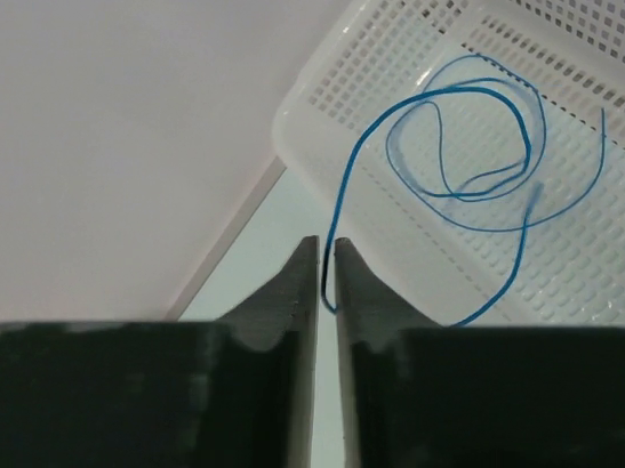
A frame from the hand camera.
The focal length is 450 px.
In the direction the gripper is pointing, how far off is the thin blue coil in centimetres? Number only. 17.2
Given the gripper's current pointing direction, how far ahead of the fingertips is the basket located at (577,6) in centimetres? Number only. 23.6
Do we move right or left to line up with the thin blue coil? right
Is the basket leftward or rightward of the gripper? right
